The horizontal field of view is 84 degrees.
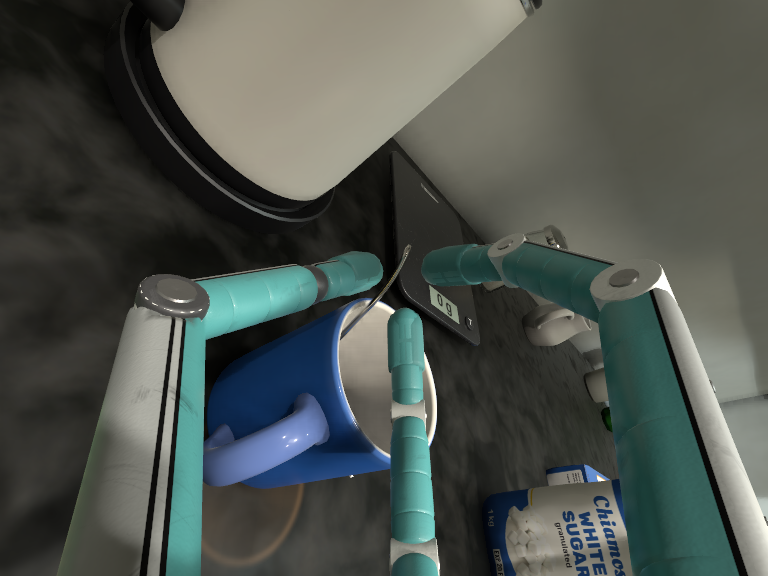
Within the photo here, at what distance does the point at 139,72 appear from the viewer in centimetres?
25.3

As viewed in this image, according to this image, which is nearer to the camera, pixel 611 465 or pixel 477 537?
pixel 477 537

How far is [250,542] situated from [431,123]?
52.2 centimetres

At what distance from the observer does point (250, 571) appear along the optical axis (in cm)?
21.0

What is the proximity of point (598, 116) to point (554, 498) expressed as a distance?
18.84 inches

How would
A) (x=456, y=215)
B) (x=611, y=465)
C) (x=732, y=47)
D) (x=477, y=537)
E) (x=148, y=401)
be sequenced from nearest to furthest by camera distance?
1. (x=148, y=401)
2. (x=477, y=537)
3. (x=732, y=47)
4. (x=456, y=215)
5. (x=611, y=465)

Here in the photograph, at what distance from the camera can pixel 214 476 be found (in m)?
0.154

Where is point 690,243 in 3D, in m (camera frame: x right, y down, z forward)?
(0.556, -0.081, 0.770)

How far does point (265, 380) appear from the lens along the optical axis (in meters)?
0.196

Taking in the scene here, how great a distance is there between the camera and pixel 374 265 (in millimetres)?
165

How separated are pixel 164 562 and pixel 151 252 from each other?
0.706 feet

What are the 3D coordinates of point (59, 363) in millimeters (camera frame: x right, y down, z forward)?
(-136, 32, 178)

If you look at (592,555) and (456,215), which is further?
(456,215)

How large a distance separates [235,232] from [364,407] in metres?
0.144

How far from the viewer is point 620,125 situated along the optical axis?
0.579 m

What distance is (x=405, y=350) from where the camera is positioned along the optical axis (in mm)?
171

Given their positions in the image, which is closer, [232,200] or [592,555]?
[232,200]

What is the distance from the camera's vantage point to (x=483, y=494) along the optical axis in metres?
0.424

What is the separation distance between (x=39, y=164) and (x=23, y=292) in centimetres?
6.6

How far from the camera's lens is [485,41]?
23.0 centimetres

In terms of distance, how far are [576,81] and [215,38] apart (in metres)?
0.467

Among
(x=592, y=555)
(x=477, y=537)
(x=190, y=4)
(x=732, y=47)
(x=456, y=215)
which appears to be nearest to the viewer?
(x=190, y=4)

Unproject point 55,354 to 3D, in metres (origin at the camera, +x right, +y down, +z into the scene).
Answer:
(-0.138, 0.028, 0.178)
